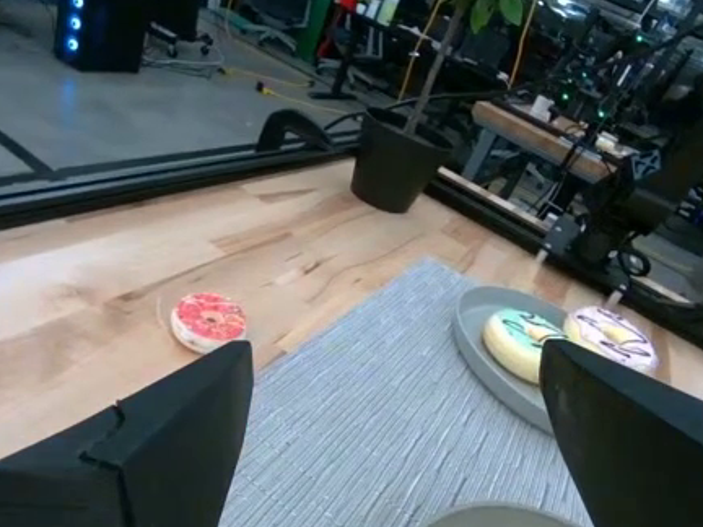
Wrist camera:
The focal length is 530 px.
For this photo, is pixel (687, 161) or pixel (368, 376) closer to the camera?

pixel (368, 376)

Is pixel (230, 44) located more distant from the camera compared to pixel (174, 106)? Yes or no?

Yes

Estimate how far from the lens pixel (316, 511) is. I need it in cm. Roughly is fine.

27

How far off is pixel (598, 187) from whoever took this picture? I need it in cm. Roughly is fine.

73

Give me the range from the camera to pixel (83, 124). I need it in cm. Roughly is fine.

276

